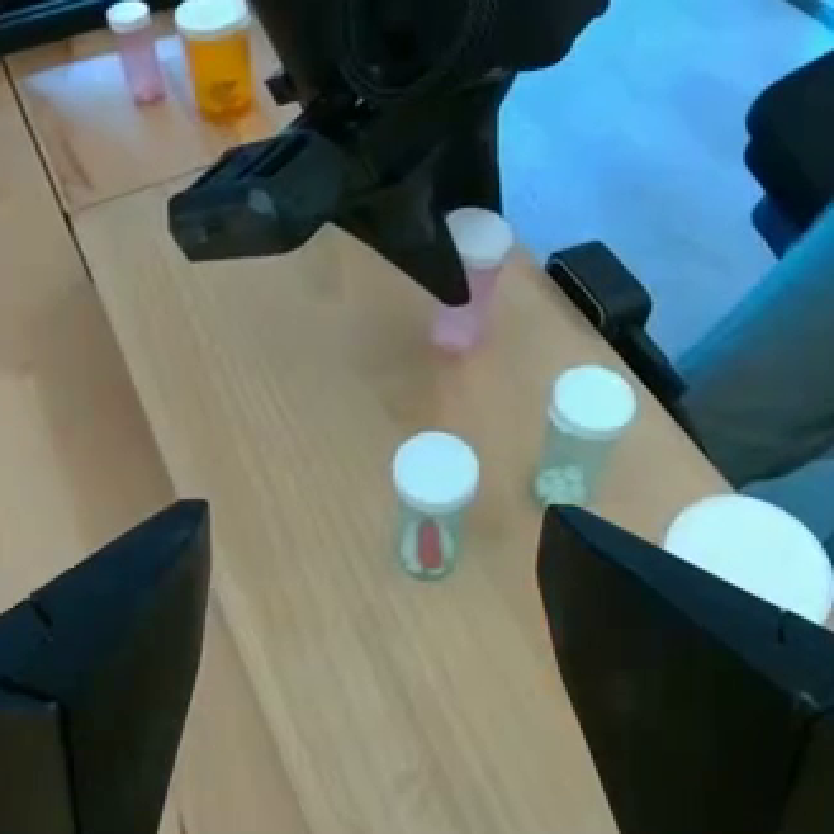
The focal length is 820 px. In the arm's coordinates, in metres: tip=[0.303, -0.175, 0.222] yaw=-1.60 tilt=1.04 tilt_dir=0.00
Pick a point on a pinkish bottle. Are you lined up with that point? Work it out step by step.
Pinkish bottle: pixel (480, 231)
Spot straight below the gripper: below the image
Offset right in the image ≈ 0.050 m
Offset up in the image ≈ 0.192 m
Image right, in the arm's axes = (cos(yaw), sin(yaw)) = (cos(-1.60), sin(-1.60)) = (-0.029, -1.000)
Image up, in the arm's axes = (-sin(yaw), cos(yaw)) = (1.000, -0.029)
Move = offset right × image right + offset up × image up = 0.050 × (-0.029, -1.000) + 0.192 × (1.000, -0.029) = (0.191, -0.056) m
Target = tip + move = (0.303, -0.175) + (0.191, -0.056) = (0.494, -0.231) m
Length of the move = √(0.191² + (-0.056)²) = 0.199 m
Lined up (within 0.02 m)? 0.199 ≥ 0.02, so no
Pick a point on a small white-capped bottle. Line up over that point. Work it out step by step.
Small white-capped bottle: pixel (591, 394)
Spot straight below the gripper: below the image
Offset right in the image ≈ 0.079 m
Offset up in the image ≈ 0.120 m
Image right, in the arm's axes = (cos(yaw), sin(yaw)) = (cos(-1.60), sin(-1.60)) = (-0.029, -1.000)
Image up, in the arm's axes = (-sin(yaw), cos(yaw)) = (1.000, -0.029)
Move = offset right × image right + offset up × image up = 0.079 × (-0.029, -1.000) + 0.120 × (1.000, -0.029) = (0.118, -0.082) m
Target = tip + move = (0.303, -0.175) + (0.118, -0.082) = (0.421, -0.257) m
Length of the move = √(0.118² + (-0.082)²) = 0.144 m
Lined up before the move (within 0.02 m)? 0.144 ≥ 0.02, so no
